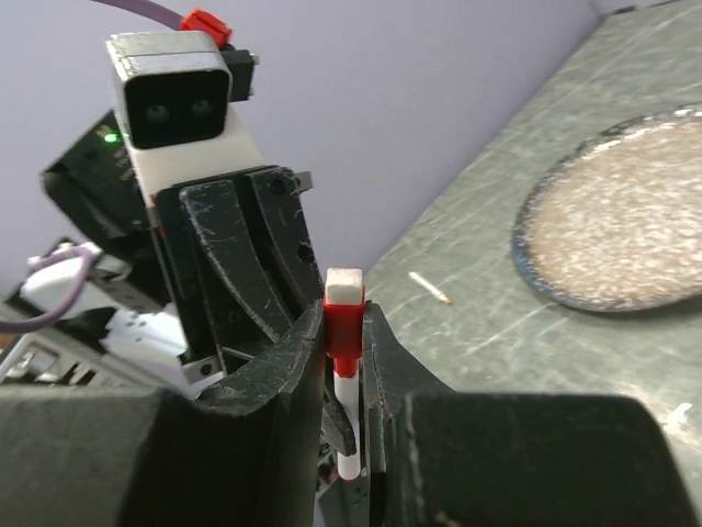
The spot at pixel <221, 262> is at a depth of 7.0 inches.
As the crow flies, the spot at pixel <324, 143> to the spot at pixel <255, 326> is 21.5 inches.
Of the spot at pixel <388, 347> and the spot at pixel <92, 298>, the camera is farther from the spot at pixel <92, 298>.
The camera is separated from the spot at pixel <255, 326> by 8.1 inches.
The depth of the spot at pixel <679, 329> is 14.1 inches.
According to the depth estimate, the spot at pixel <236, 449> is 2.0 inches from the camera.
